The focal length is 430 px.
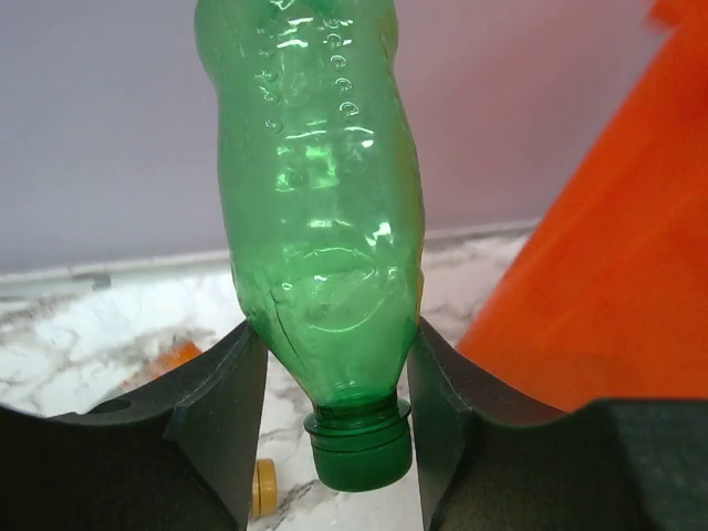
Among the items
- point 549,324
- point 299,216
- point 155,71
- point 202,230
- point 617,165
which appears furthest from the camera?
point 202,230

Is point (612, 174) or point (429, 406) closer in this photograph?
point (429, 406)

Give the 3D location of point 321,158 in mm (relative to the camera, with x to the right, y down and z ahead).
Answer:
(-9, -27, 104)

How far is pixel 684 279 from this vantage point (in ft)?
0.637

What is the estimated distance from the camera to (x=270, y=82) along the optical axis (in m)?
0.106

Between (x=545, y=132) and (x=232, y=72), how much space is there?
47.4 centimetres

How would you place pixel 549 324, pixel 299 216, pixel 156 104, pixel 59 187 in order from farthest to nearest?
pixel 59 187
pixel 156 104
pixel 549 324
pixel 299 216

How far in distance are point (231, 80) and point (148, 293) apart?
392 mm

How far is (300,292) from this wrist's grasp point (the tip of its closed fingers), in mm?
45

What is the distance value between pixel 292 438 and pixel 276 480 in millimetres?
43

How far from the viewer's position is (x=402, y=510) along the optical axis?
369mm

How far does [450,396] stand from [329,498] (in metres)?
0.334

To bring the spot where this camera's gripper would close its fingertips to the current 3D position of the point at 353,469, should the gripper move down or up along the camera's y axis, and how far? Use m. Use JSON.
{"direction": "down", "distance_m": 0.033}

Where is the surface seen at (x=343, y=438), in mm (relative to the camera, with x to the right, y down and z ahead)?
(-4, 44, 114)

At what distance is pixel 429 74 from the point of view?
39.0 centimetres

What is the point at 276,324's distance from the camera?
11.1 cm

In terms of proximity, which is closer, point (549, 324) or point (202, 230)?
point (549, 324)

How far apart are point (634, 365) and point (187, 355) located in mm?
326

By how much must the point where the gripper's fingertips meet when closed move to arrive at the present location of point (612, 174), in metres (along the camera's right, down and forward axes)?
(0.128, -0.065, 0.055)

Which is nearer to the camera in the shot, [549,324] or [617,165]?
[617,165]

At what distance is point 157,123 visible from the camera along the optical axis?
1.163ft

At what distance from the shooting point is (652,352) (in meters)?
0.229

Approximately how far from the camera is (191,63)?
324mm

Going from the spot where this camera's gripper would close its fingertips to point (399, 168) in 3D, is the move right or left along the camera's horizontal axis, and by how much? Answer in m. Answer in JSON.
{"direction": "right", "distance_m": 0.017}

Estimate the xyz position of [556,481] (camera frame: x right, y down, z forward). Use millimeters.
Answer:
(15, 16, 33)

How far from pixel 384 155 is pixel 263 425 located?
0.238 feet

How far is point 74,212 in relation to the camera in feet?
1.319
